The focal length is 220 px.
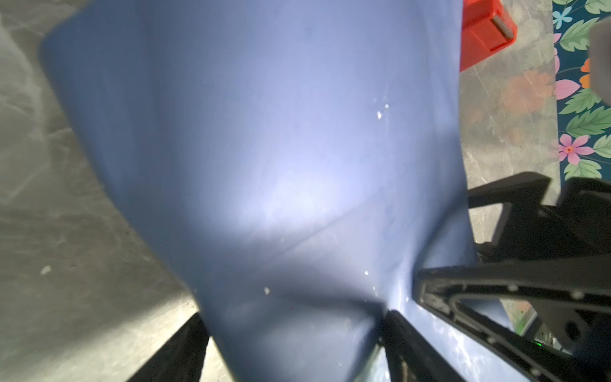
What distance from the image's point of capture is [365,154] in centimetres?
6.3

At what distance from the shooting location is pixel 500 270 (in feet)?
0.28

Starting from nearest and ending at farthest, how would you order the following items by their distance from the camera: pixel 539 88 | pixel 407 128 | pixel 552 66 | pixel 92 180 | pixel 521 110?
pixel 407 128 < pixel 92 180 < pixel 521 110 < pixel 539 88 < pixel 552 66

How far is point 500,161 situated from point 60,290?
1.522 ft

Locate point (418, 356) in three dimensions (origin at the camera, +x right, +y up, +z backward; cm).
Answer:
(3.3, -4.5, -6.6)

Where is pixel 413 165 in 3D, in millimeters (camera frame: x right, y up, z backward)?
(37, 8, -78)

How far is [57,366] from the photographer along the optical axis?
0.09 meters

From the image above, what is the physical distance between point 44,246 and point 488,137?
0.43m

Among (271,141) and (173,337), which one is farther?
(173,337)

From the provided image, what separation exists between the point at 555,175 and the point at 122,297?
71.2 centimetres

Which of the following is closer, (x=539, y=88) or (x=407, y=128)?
(x=407, y=128)

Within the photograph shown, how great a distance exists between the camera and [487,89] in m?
0.31

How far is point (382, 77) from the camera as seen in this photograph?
64 mm

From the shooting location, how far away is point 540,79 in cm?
41.6

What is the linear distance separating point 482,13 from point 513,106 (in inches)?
10.60

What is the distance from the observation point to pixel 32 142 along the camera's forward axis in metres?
0.09

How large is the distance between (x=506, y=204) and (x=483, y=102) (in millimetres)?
225

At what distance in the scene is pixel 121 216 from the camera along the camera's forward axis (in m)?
0.10

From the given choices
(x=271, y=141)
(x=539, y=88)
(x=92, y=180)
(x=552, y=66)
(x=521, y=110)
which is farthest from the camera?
(x=552, y=66)

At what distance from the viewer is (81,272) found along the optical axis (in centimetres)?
9.8

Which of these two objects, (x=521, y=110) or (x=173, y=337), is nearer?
(x=173, y=337)

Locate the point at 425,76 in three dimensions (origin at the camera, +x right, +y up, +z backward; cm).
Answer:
(4.0, 3.6, -7.8)
